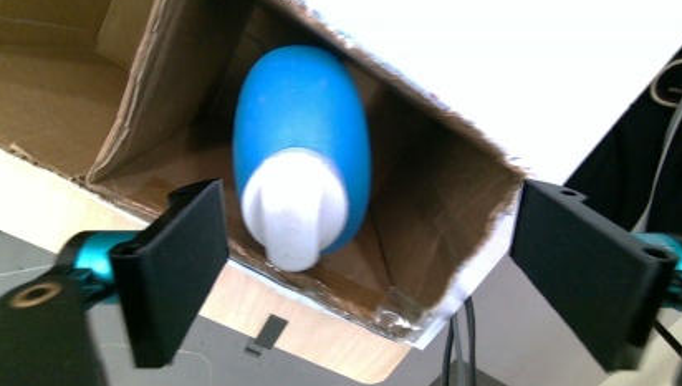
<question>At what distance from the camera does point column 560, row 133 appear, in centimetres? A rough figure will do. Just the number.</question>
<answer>29</answer>
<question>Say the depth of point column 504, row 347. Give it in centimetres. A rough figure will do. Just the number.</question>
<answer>46</answer>
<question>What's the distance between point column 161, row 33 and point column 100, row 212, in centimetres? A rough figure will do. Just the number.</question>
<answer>27</answer>
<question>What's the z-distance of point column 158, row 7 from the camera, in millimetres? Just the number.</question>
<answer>115</answer>
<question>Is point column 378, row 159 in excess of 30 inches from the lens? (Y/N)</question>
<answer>N</answer>
